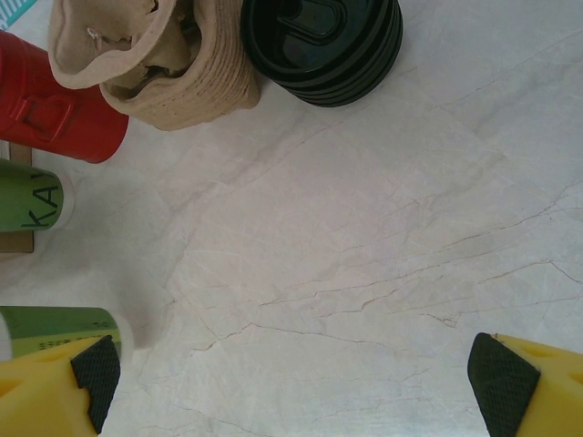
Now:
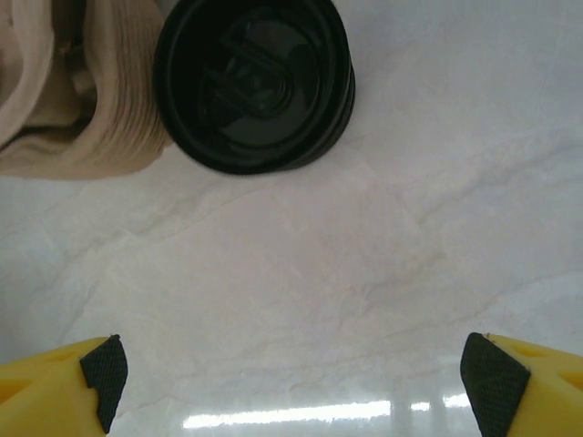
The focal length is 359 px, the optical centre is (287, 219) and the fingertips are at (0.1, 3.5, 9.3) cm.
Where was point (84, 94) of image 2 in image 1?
[192, 47]
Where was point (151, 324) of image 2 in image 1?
[238, 259]
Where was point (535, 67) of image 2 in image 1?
out of view
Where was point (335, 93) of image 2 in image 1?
[376, 2]
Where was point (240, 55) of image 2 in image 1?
[305, 1]
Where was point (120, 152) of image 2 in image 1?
[216, 85]
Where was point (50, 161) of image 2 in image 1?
[169, 91]
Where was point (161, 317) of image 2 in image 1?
[246, 252]
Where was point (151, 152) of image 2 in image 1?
[238, 92]
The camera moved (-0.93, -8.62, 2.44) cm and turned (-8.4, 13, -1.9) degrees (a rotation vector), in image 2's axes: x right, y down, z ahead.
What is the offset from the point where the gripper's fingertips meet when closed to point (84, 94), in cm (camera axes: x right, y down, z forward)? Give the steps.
Same point in image 1: (192, 47)
Lens distortion: small
Corrected for the turn = (192, 47) rotated by (8.4, -13, 1.9) degrees = (91, -50)
Disparity in y = -50 − 94 = -144 px
Pixels from centre = -50 − 219 = -269 px
Depth = (focal length × move down − pixels from centre × move ahead) / disparity = (359 × (-8.62) − (-269) × 2.44) / (-144) = (-3094.58 − (-656.36)) / (-144) = -2438.22 / (-144) = 16.9 cm
Right of the camera ≈ -9.7 cm
Down from the camera ≈ -6.0 cm
Offset = (right, down, depth) − fingertips = (-9.7, -6.0, 16.9) − (0.1, 3.5, 9.3) = (-9.8, -9.5, 7.6) cm
Would the fingertips close on that exact spot? no
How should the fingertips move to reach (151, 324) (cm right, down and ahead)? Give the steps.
Same point in image 1: (238, 259)
Lens distortion: small
Corrected for the turn = (238, 259) rotated by (8.4, -13, 1.9) degrees = (151, 204)
Disparity in y = 204 − 324 = -120 px
Pixels from centre = 204 − 219 = -15 px
Depth = (focal length × move down − pixels from centre × move ahead) / disparity = (359 × (-8.62) − (-15) × 2.44) / (-120) = (-3094.58 − (-36.6)) / (-120) = -3057.98 / (-120) = 25.5 cm
Right of the camera = (x − centre x) × depth / focal length = (151 − 287) × 25.5 / 359 = -9.7 cm
Down from the camera = (y − centre y) × depth / focal length = (324 − 219) × 25.5 / 359 = 7.5 cm
Offset = (right, down, depth) − fingertips = (-9.7, 7.5, 25.5) − (0.1, 3.5, 9.3) = (-9.8, 4.0, 16.2) cm
Would the fingertips close on that exact spot? no
